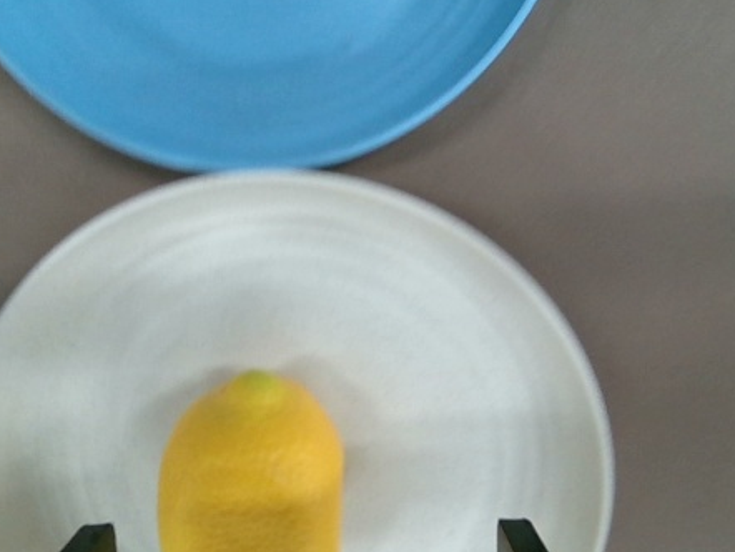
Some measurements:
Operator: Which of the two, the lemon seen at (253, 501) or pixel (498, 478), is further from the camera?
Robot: pixel (498, 478)
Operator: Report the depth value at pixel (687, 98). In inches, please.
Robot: 9
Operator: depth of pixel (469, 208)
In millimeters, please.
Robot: 232
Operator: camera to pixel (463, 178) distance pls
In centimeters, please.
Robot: 23
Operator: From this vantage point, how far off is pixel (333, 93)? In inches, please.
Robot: 8
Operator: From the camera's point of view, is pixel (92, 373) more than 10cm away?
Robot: yes
